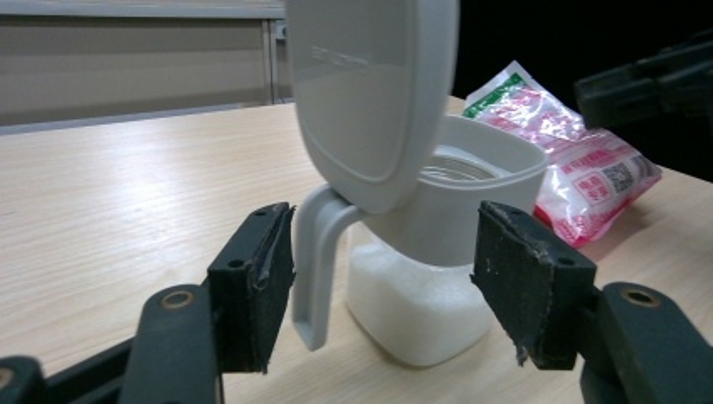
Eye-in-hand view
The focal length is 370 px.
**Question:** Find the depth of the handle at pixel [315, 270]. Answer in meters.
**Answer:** 0.142 metres.

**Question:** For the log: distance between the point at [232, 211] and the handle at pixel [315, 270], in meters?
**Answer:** 0.176 metres.

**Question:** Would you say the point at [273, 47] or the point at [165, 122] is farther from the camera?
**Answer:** The point at [273, 47].

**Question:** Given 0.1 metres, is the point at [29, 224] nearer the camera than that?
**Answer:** No.

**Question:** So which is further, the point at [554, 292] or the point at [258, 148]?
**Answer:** The point at [258, 148].

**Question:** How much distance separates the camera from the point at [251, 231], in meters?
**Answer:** 0.083 metres.

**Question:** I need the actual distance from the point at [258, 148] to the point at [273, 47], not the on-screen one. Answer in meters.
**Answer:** 1.312 metres.

